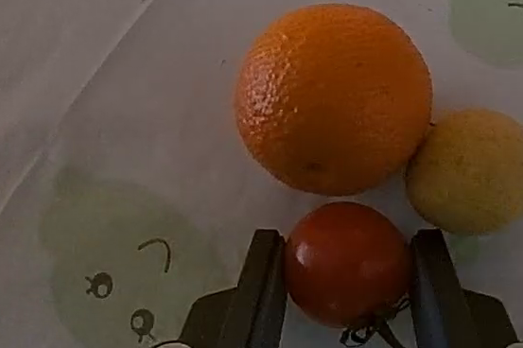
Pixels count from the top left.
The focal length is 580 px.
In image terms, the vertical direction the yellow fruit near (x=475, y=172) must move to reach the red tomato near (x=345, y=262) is down.
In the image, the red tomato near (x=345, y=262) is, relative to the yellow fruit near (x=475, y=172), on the left.
